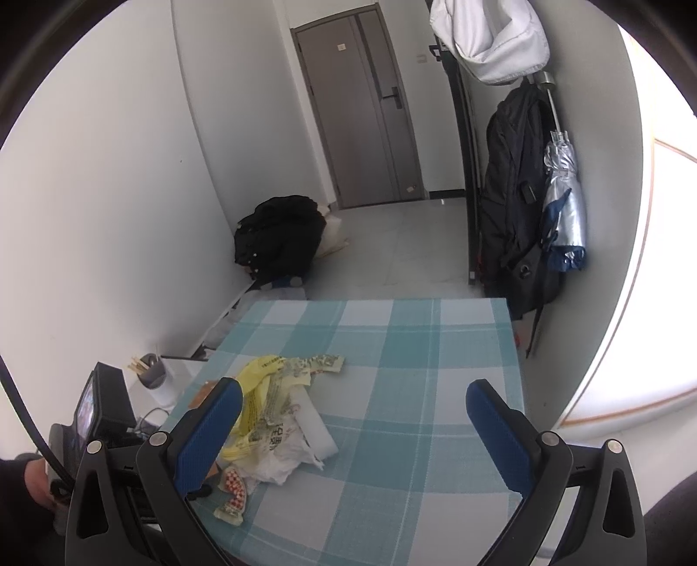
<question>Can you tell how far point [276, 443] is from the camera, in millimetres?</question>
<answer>Looks like 204 mm.</answer>
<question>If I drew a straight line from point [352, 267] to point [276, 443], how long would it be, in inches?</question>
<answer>52.6 in or so.</answer>
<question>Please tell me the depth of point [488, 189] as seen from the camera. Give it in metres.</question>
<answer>The camera is 0.394 m from point [488, 189].</answer>
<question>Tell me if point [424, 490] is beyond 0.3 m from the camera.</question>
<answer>no</answer>
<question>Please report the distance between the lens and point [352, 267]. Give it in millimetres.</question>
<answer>It's about 1500 mm away.</answer>
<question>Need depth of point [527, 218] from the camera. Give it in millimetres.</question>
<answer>About 376 mm.</answer>
